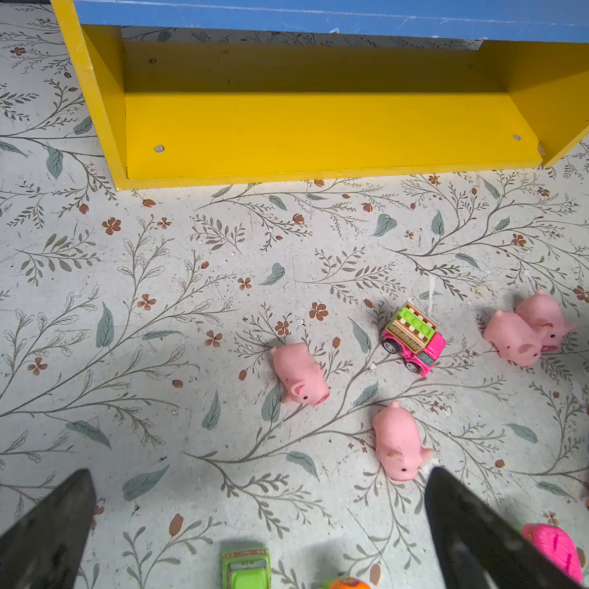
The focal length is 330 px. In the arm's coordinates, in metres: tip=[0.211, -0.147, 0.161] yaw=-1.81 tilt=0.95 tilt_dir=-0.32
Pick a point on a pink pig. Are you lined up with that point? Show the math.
Pink pig: pixel (402, 452)
Spot straight below the gripper: (231, 487)
Gap right in the image ≈ 0.114 m
Gap up in the image ≈ 0.019 m
Image right, in the arm's axes = (cos(yaw), sin(yaw)) = (cos(-1.81), sin(-1.81)) = (-0.237, -0.972)
Image up, in the arm's axes = (-sin(yaw), cos(yaw)) = (0.972, -0.237)
Move = gap right · image right + gap up · image up = 0.114 · (-0.237, -0.972) + 0.019 · (0.972, -0.237) = (-0.009, -0.115) m
Goal = tip + move = (0.211, -0.147) + (-0.009, -0.115) = (0.202, -0.262) m
Distance to move = √((-0.009)² + (-0.115)²) = 0.115 m
Lined up (within 0.02 m)? 0.115 ≥ 0.02, so no
